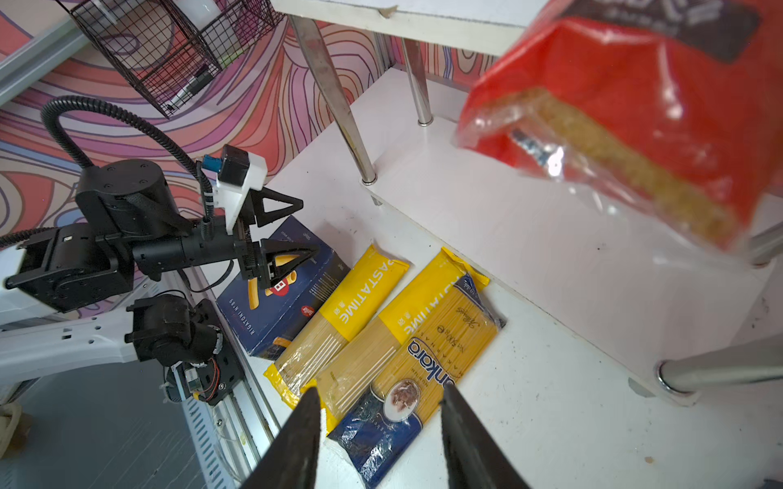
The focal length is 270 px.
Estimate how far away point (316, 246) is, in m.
0.374
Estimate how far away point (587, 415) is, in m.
0.325
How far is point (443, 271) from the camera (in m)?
0.430
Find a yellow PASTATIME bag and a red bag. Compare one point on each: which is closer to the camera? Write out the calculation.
Yellow PASTATIME bag: at (368, 284), depth ≈ 45.7 cm
Red bag: at (632, 97), depth ≈ 6.4 cm
Comparison: 6.4 < 45.7
Answer: red bag
